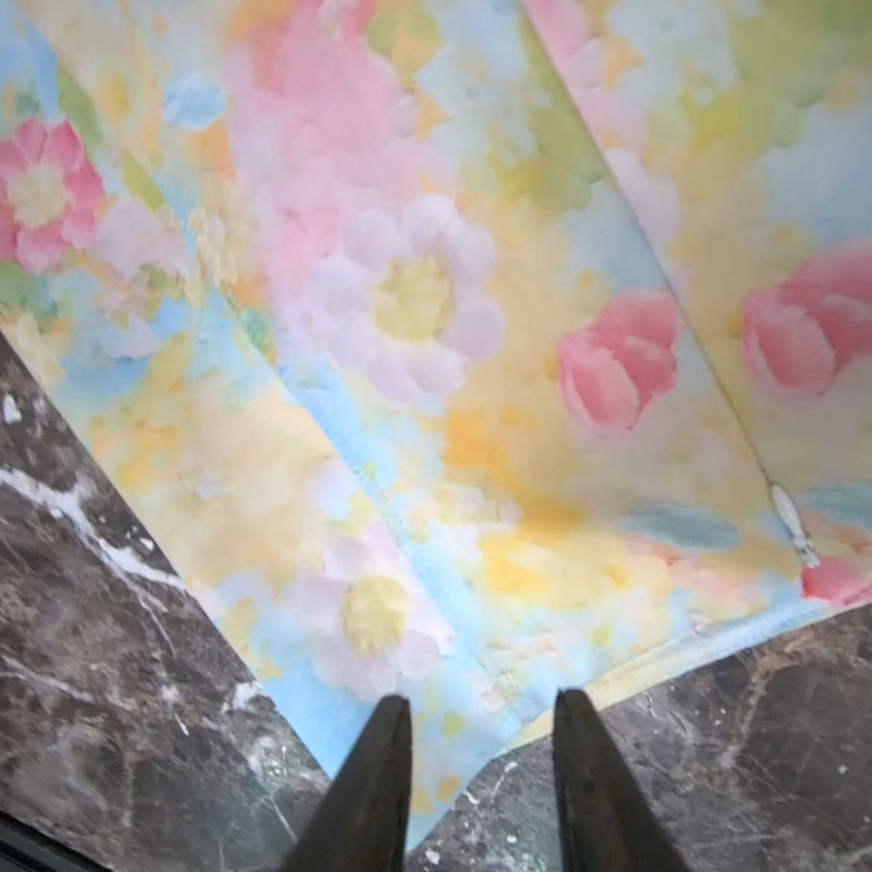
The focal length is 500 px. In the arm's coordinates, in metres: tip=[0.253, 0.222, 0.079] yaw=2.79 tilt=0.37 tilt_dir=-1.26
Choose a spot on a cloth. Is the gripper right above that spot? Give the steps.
Cloth: at (446, 283)
Going straight down, the gripper lands at: (521, 584)
Offset right in the picture ~ -0.018 m
Offset up in the picture ~ 0.079 m
Picture right, in the arm's axes = (cos(yaw), sin(yaw)) = (cos(2.79), sin(2.79)) = (-0.939, 0.344)
Picture up, in the arm's axes = (-sin(yaw), cos(yaw)) = (-0.344, -0.939)
Move = offset right * picture right + offset up * picture up = -0.018 * (-0.939, 0.344) + 0.079 * (-0.344, -0.939) = (-0.010, -0.080) m
Goal = tip + move = (0.253, 0.222) + (-0.010, -0.080) = (0.243, 0.142) m
Length of the move = sqrt((-0.010)**2 + (-0.080)**2) = 0.081 m
Lined up (within 0.02 m)? 0.081 >= 0.02, so no
